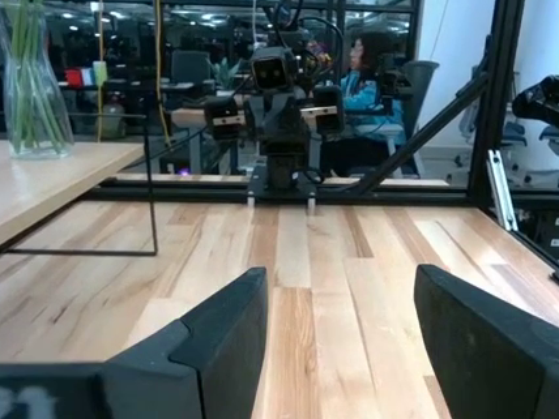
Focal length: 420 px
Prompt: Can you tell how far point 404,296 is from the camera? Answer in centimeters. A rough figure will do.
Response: 47 cm

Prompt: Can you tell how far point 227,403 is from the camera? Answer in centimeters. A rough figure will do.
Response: 7 cm

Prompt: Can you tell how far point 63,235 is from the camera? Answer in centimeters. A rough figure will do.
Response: 63 cm

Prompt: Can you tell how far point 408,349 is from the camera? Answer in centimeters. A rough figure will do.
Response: 38 cm

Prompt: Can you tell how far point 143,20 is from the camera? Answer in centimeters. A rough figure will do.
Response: 408 cm

